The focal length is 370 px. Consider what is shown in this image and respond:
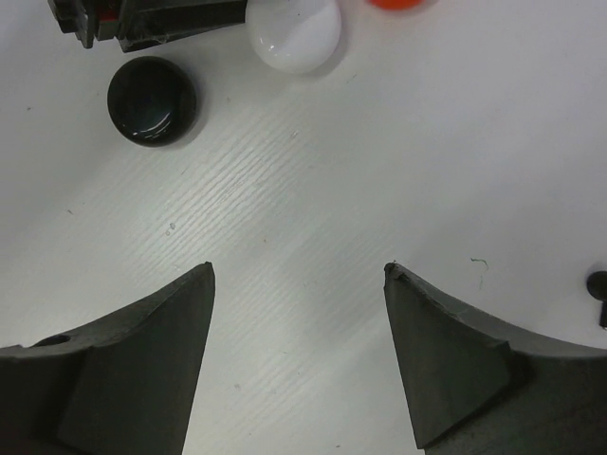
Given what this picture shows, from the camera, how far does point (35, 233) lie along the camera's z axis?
0.233 metres

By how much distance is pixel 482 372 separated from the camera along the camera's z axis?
0.070 m

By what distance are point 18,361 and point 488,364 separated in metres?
0.074

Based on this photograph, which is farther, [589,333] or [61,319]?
[61,319]

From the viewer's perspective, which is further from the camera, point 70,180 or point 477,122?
point 70,180

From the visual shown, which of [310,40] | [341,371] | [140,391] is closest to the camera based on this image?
[140,391]

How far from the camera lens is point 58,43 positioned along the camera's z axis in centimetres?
22.1

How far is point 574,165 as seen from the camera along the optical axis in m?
0.192

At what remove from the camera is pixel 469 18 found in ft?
0.631

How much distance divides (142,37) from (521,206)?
20.7 centimetres

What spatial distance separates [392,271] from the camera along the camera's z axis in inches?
5.44

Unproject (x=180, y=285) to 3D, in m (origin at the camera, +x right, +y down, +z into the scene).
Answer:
(-0.038, 0.018, 0.114)

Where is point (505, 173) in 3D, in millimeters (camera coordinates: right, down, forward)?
(108, -29, 196)

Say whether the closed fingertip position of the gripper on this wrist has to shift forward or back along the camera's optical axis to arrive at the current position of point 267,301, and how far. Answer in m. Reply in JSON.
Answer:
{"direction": "forward", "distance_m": 0.068}

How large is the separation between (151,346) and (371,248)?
143 mm

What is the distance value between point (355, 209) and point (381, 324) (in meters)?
0.068

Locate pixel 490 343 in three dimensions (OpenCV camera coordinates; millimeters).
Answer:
(36, 22, 71)

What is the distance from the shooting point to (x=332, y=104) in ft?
0.670

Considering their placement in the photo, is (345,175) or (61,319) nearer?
(345,175)

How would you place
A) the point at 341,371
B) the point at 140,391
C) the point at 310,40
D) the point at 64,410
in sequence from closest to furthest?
the point at 64,410 < the point at 140,391 < the point at 310,40 < the point at 341,371

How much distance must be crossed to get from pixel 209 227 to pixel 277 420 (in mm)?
124

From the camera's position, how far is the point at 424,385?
0.102 metres

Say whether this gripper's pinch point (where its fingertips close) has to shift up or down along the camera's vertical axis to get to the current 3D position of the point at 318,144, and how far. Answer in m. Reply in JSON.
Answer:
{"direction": "up", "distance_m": 0.064}

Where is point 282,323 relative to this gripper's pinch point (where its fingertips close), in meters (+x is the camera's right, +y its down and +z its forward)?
(-0.011, 0.039, 0.068)

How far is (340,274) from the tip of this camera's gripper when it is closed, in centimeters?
6.6

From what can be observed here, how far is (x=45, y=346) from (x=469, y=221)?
0.193 m

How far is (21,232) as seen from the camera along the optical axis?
234 mm
